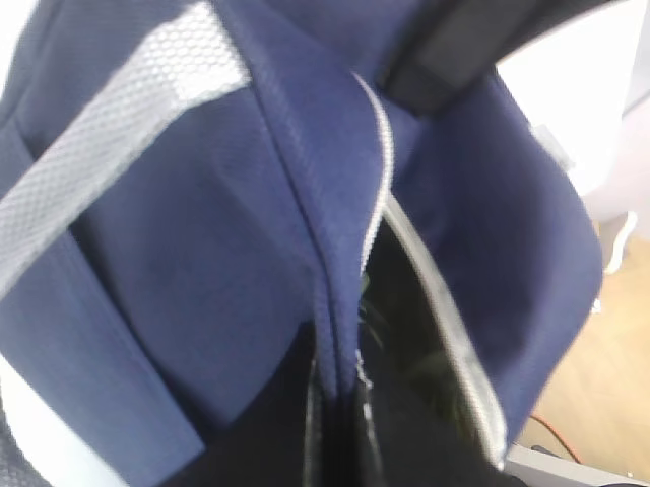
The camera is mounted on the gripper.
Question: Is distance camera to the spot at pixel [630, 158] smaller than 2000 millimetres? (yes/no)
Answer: yes

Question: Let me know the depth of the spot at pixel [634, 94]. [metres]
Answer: 0.982 metres

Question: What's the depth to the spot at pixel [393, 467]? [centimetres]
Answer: 6.4 centimetres

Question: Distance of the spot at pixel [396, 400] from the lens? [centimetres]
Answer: 8.3 centimetres

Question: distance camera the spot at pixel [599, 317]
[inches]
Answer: 53.6 inches

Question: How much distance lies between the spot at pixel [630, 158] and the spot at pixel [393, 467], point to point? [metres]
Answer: 1.280 metres

